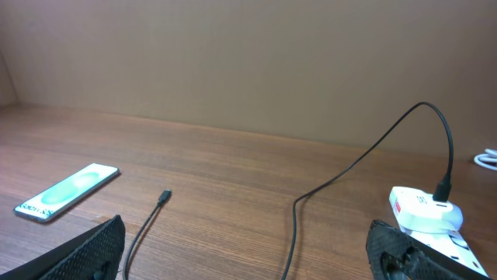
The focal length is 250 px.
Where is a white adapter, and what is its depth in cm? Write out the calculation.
Position in the image: (427, 216)
Opposite edges: (424, 232), (427, 193)
Apparent span = sqrt((427 - 424)^2 + (232 - 193)^2) = 39 px
True span ≈ 5.2 cm
Distance = focal length * true span / apparent span = 250 * 5.2 / 39 = 33.3 cm
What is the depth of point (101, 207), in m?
0.386
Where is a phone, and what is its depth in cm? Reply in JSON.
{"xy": [40, 209], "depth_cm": 36.8}
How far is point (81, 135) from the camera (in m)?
0.631
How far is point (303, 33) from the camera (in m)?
0.535
